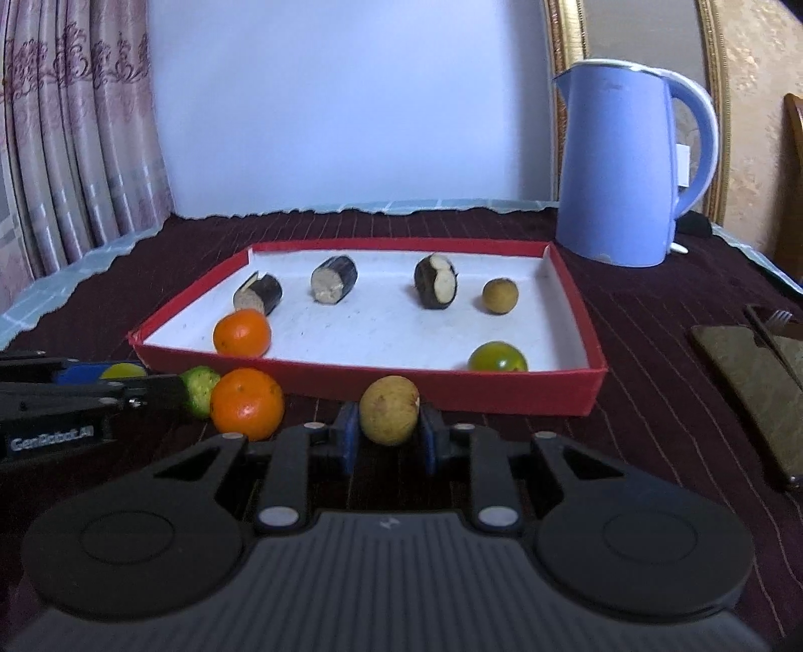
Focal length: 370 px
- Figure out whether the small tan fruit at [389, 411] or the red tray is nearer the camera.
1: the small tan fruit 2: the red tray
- 1: the small tan fruit
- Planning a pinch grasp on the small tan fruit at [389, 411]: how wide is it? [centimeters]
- 2.1 cm
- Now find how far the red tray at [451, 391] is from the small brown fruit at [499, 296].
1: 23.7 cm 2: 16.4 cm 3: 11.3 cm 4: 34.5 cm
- 3: 11.3 cm
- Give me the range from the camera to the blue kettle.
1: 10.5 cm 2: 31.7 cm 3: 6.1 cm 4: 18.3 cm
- 2: 31.7 cm
